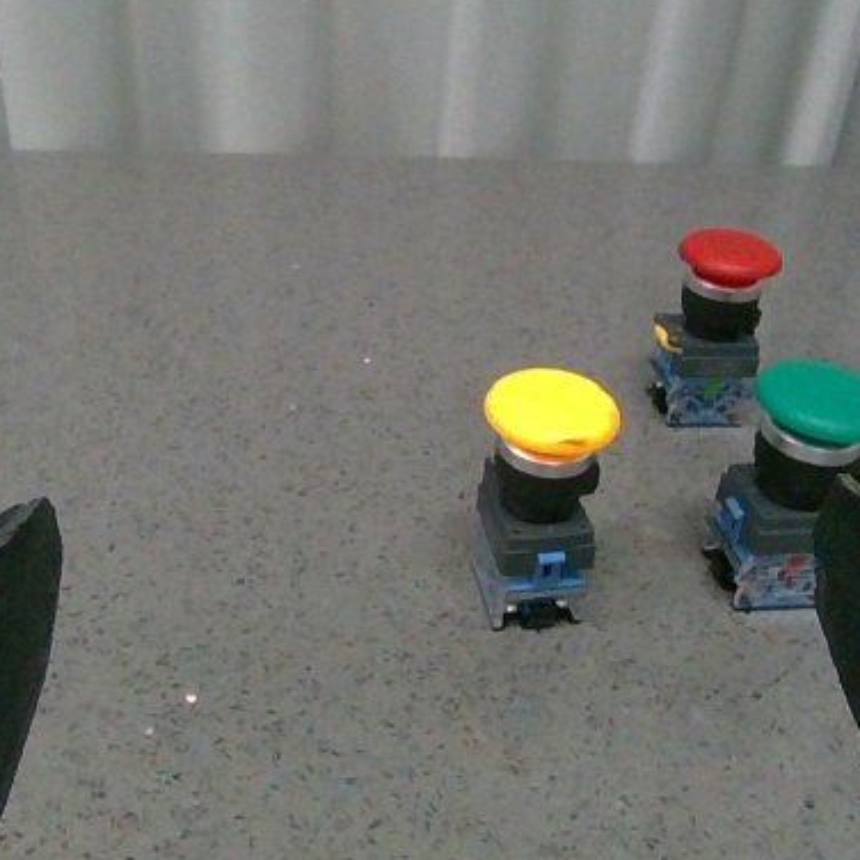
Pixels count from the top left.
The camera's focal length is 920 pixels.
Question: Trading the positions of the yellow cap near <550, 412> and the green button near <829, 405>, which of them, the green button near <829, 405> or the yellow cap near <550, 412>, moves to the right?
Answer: the yellow cap

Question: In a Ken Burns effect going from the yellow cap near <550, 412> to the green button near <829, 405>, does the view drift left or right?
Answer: right

